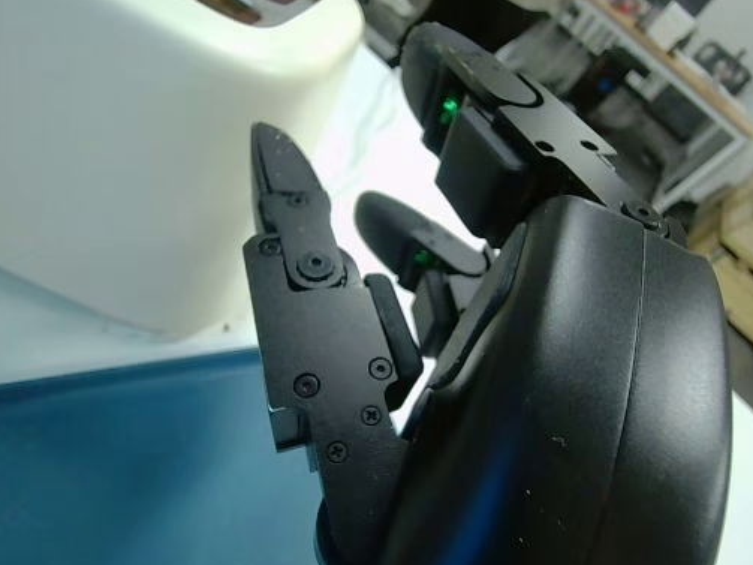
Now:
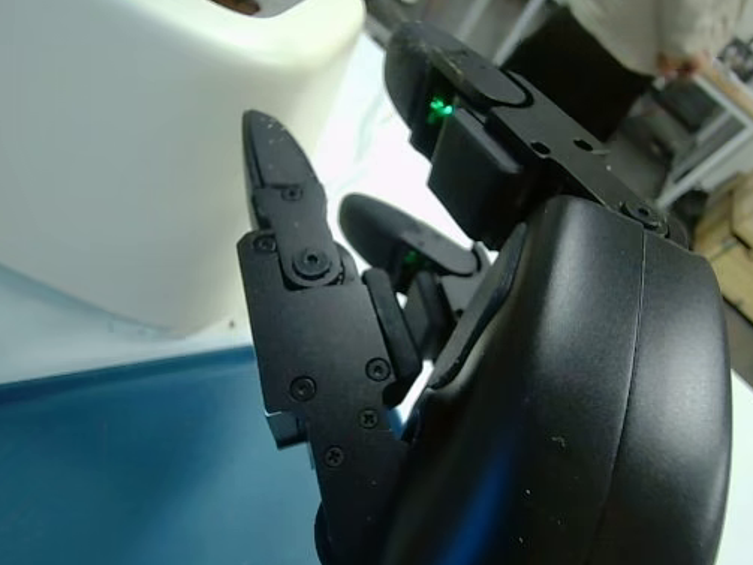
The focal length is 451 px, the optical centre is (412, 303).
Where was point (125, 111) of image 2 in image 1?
[127, 116]
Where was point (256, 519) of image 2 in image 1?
[249, 522]
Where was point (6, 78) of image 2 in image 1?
[10, 81]
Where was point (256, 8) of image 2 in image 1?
[257, 17]
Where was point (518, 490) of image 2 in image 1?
on the gripper
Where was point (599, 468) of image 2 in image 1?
on the gripper
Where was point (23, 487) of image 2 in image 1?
[16, 489]
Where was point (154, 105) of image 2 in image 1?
[157, 111]
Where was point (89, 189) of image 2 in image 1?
[88, 192]
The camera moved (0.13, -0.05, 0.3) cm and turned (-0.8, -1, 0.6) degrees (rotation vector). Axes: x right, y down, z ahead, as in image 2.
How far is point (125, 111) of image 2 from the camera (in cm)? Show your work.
Match in image 1: (127, 116)
Lens distortion: small
Without the rotation = (127, 116) rotated by (0.8, 1, -0.6) degrees = (134, 114)
Disparity in x = 134 - 125 = 9 px, too small to triangulate
Estimated depth ~ 14.2 cm
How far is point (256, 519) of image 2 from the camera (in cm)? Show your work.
Match in image 1: (249, 522)
Lens distortion: small
Without the rotation = (249, 522) rotated by (0.8, 1, -0.6) degrees = (261, 515)
Disparity in x = 261 - 256 = 5 px, too small to triangulate
Estimated depth ~ 20.5 cm
